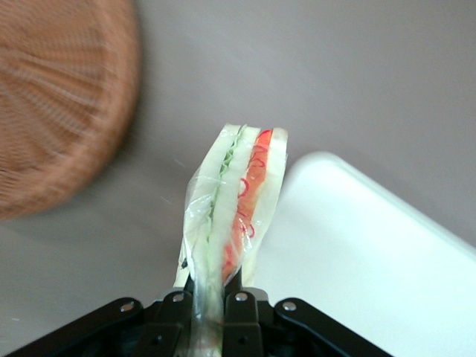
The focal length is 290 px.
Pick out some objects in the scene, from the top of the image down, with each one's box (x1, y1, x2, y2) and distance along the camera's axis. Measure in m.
- brown wicker basket: [0, 0, 139, 219], 0.266 m
- white plastic tray: [256, 153, 476, 357], 0.316 m

